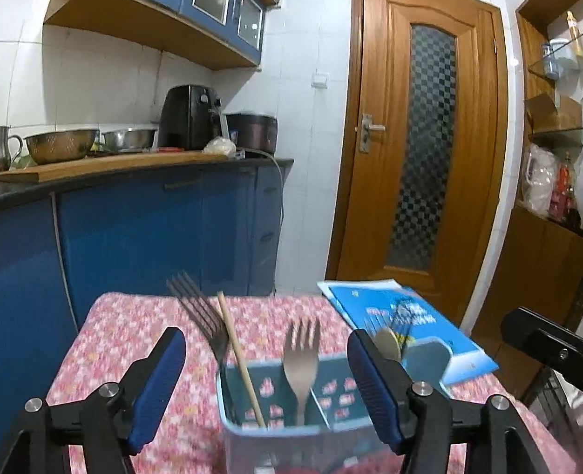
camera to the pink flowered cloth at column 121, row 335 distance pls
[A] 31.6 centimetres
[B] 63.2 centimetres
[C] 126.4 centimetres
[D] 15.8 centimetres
[A]
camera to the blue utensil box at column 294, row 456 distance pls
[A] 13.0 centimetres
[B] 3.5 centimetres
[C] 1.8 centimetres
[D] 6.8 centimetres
[A]
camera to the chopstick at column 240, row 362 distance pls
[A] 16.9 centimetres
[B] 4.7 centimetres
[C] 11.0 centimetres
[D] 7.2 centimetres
[A]
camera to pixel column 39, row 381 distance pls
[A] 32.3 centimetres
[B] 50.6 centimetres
[A]
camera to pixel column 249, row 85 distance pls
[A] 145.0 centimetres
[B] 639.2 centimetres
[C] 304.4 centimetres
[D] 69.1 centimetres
[A]
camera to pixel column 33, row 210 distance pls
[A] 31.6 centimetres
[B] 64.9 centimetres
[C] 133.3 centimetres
[A]
